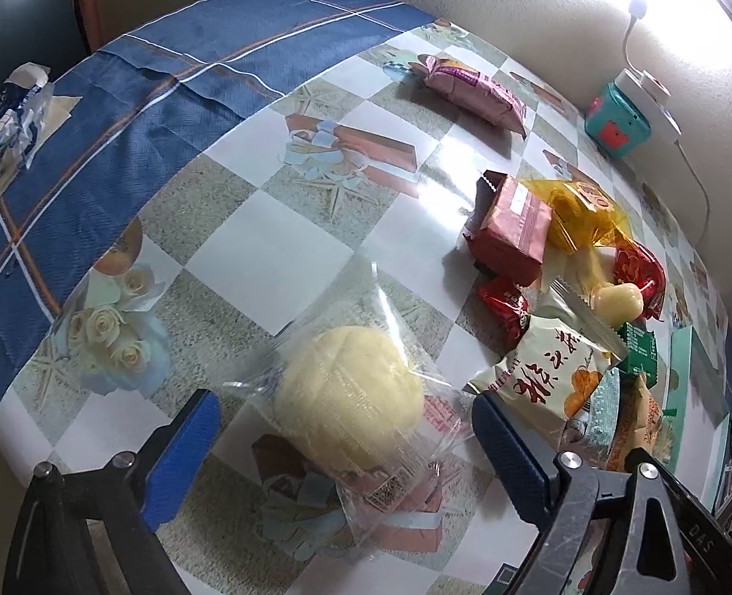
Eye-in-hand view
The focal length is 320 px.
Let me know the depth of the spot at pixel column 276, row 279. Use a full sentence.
Seen from the camera, the spot at pixel column 276, row 279 lies at a depth of 15.1 cm.
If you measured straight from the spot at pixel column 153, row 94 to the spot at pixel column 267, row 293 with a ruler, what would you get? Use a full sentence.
The spot at pixel column 153, row 94 and the spot at pixel column 267, row 293 are 19.8 cm apart.
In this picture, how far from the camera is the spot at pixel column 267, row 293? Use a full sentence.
The z-distance from the camera to the spot at pixel column 267, row 293 is 14.8 cm.
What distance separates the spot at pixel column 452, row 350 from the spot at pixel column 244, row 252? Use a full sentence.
The estimated distance from the spot at pixel column 244, row 252 to the spot at pixel column 452, row 350 is 11.8 cm.
